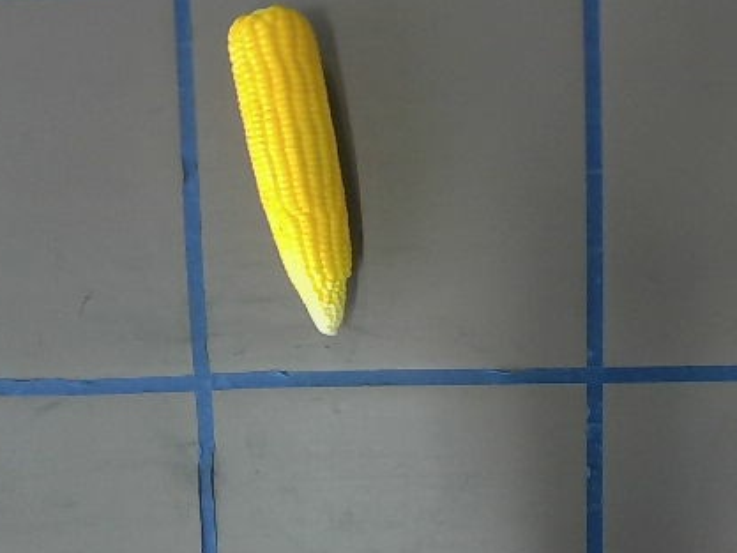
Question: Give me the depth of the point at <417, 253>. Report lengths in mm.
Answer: Approximately 494 mm.

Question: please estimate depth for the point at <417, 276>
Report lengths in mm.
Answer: Approximately 494 mm.

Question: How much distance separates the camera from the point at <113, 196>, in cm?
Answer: The camera is 51.3 cm from the point at <113, 196>.

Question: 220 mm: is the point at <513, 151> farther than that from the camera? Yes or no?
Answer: yes

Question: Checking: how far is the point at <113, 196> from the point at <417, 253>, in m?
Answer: Somewhere around 0.187 m.

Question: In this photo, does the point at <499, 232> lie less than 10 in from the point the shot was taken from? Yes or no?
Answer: no

